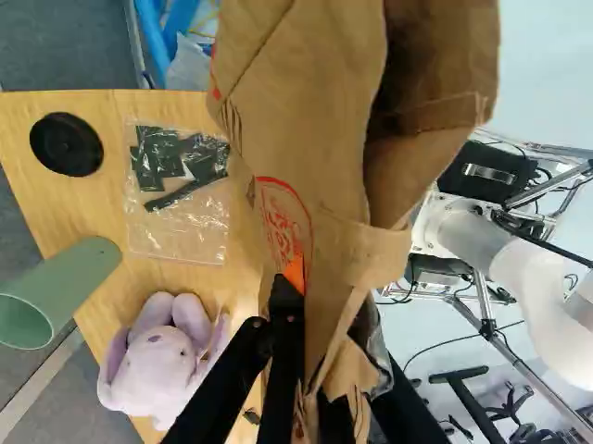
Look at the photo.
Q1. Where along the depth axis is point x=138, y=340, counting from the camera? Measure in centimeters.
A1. 34.4 cm from the camera.

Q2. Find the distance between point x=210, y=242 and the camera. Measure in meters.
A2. Close to 0.411 m.

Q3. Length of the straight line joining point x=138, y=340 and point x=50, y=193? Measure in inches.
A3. It comes to 10.9 in.

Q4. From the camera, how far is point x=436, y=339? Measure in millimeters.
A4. Depth: 1744 mm.

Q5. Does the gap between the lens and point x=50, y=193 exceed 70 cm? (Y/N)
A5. N

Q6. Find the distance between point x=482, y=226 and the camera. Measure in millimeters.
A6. Roughly 528 mm.

